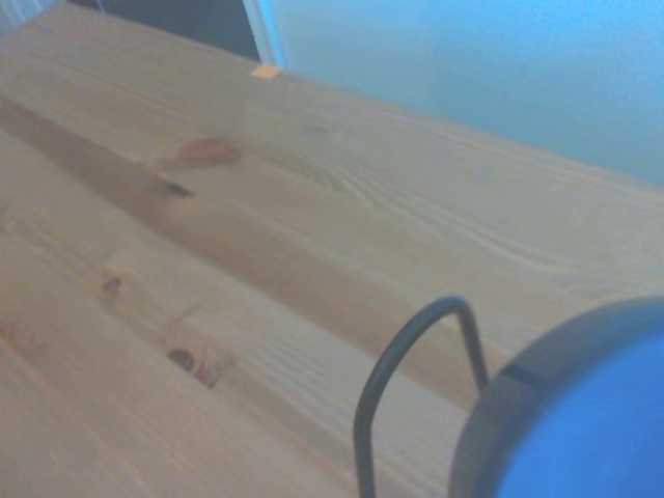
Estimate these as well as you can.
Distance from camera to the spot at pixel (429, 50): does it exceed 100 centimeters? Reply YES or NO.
NO
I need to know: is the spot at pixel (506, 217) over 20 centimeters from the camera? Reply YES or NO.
YES
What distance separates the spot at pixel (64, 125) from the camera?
~51.3 centimeters
